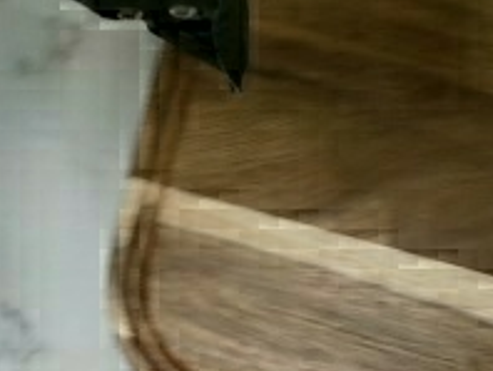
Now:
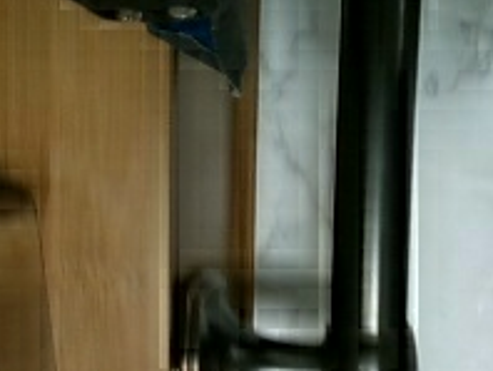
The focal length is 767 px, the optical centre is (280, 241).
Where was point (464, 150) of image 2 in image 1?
[57, 121]
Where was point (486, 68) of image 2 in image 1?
[73, 54]
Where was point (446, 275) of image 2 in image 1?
[44, 227]
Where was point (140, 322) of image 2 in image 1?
out of view
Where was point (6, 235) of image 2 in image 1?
out of view
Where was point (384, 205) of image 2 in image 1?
out of view
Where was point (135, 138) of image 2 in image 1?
out of view
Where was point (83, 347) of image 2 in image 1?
out of view
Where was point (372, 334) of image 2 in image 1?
out of view
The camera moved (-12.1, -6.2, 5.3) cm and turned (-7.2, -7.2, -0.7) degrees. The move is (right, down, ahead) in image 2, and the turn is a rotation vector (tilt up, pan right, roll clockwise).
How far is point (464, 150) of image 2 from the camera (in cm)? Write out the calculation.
Same point in image 1: (57, 121)
Lens distortion: small
Without the rotation = (57, 121) rotated by (7.2, 7.2, 0.7) degrees = (156, 22)
Shift in x = 156 - 464 = -308 px
Pixels from centre = 156 - 280 = -124 px
Depth = (focal length × move right - pixels from centre × move ahead) / shift = (767 × (-12.1) - (-124) × 5.3) / (-308) = (-9280.7 - (-657.2)) / (-308) = -8623.5 / (-308) = 28.0 cm
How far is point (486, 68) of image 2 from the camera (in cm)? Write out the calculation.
Same point in image 1: (73, 54)
Lens distortion: small
Without the rotation = (73, 54) rotated by (7.2, 7.2, 0.7) degrees = (170, -48)
Shift in x = 170 - 486 = -316 px
Pixels from centre = 170 - 280 = -110 px
Depth = (focal length × move right - pixels from centre × move ahead) / shift = (767 × (-12.1) - (-110) × 5.3) / (-316) = (-9280.7 - (-583)) / (-316) = -8697.7 / (-316) = 27.5 cm
